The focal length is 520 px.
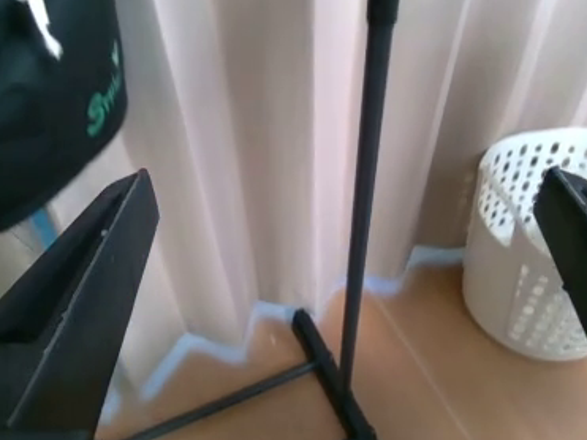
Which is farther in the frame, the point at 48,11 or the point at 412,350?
the point at 412,350

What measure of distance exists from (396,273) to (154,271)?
52.9 centimetres

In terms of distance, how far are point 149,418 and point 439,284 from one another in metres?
0.68

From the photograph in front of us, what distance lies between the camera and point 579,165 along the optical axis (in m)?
1.08

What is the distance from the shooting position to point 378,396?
3.282 feet

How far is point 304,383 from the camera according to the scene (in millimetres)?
1021

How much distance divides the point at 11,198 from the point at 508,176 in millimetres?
961

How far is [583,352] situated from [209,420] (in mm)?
731

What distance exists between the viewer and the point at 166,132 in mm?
657

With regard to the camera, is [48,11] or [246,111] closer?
[48,11]

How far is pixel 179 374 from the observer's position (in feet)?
3.43

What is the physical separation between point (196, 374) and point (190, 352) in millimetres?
51

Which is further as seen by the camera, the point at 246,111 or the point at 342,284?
the point at 342,284

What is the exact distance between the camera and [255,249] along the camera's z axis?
0.99 meters

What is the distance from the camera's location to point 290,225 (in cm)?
90.7

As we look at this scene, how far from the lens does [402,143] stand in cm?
88.3

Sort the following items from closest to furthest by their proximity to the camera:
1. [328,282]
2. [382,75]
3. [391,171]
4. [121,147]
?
[382,75]
[121,147]
[391,171]
[328,282]

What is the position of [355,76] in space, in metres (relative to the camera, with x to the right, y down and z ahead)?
(0.098, -0.227, 0.810)

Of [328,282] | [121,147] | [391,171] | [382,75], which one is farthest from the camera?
[328,282]

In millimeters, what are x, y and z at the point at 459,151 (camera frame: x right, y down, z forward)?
(325, -135, 997)

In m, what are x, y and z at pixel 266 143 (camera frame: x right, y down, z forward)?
(-0.041, -0.118, 0.790)

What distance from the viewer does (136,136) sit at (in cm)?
68.0

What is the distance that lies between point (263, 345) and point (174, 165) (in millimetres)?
524
